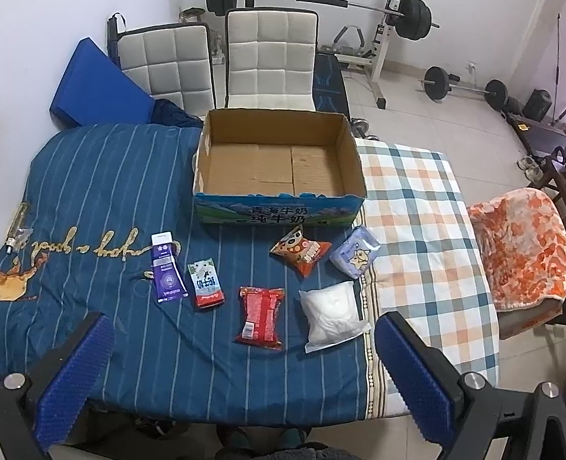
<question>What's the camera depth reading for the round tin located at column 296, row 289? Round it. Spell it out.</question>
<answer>Not in view.</answer>
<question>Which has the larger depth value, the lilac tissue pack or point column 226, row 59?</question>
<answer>Point column 226, row 59.</answer>
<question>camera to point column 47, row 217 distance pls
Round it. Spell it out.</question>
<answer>Fifty-eight centimetres.</answer>
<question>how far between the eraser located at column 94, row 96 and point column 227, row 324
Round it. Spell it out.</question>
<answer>Not found.</answer>
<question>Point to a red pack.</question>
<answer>column 261, row 315</answer>
